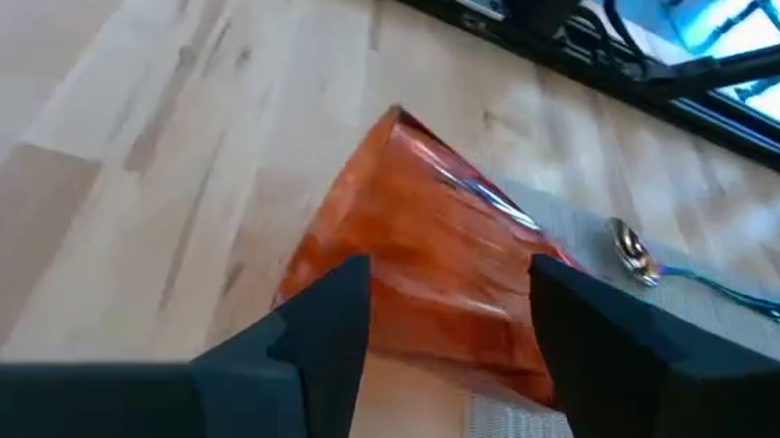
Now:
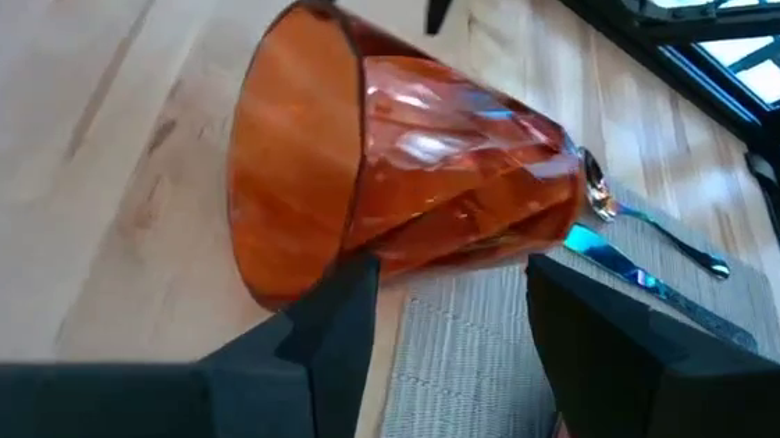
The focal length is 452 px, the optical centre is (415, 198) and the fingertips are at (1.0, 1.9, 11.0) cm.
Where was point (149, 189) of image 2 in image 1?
[227, 323]
